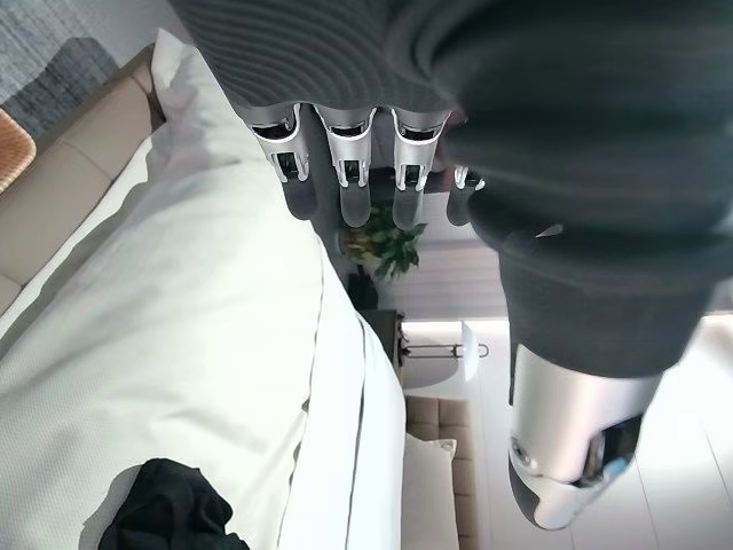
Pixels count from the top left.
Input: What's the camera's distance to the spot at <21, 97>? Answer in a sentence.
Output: Its depth is about 25.7 in.
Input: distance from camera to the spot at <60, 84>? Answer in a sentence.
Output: That's 28.3 in.
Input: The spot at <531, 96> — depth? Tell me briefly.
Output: 1.9 in.
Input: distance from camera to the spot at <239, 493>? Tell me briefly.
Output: About 20.3 in.
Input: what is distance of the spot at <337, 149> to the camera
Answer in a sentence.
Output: Its depth is about 5.6 in.
